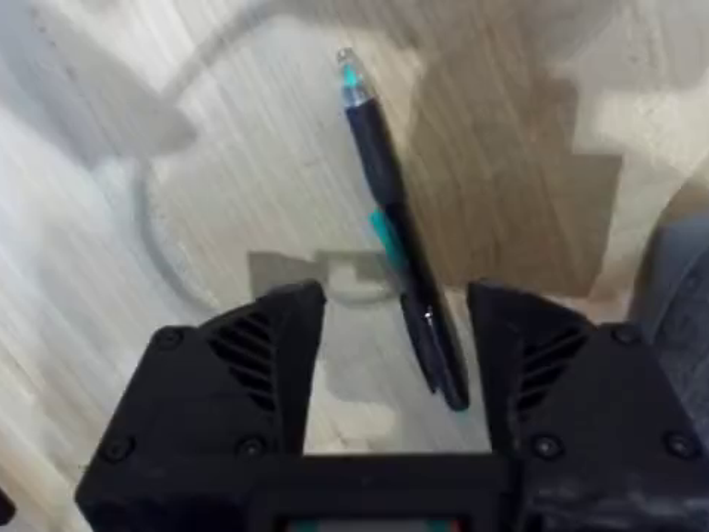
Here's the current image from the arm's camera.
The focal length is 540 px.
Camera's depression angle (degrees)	61
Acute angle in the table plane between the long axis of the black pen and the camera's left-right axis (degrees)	70
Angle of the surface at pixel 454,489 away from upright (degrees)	1
